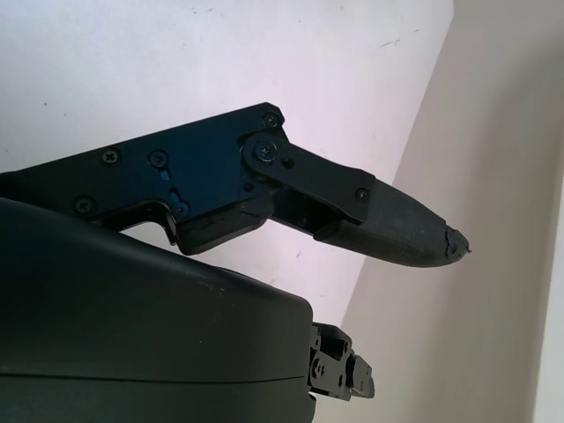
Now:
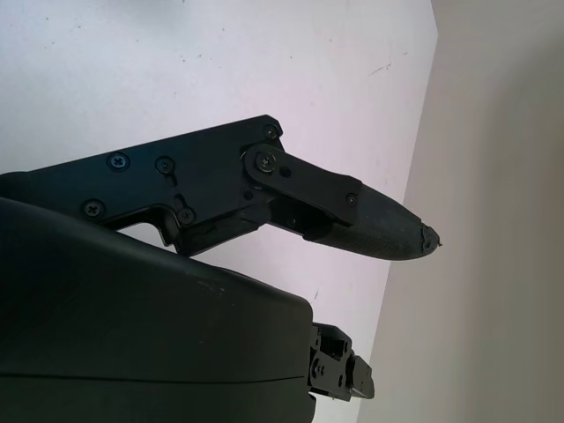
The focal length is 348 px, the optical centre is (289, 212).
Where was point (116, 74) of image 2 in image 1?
[129, 20]
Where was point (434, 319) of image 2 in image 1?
[405, 292]
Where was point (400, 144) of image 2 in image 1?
[396, 124]
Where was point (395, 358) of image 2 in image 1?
[364, 324]
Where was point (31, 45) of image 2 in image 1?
out of view
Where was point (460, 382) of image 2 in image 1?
[420, 351]
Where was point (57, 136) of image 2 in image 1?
[71, 73]
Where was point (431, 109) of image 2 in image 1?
[432, 92]
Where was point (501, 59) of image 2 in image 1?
[508, 50]
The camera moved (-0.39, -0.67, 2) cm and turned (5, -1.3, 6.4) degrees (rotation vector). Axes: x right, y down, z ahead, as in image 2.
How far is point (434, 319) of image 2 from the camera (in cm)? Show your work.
Match in image 1: (405, 292)
Lens distortion: small
With the camera's turn undone = (405, 292) rotated by (-5, 1.3, -6.4) degrees = (427, 311)
Disparity in y = 311 - 319 = -8 px, too small to triangulate
Depth by eye ≈ 53.4 cm
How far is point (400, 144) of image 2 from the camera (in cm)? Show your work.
Match in image 1: (396, 124)
Lens distortion: small
With the camera's turn undone = (396, 124) rotated by (-5, 1.3, -6.4) degrees = (394, 144)
Disparity in x = 394 - 400 = -6 px, too small to triangulate
Depth by eye ≈ 55.7 cm
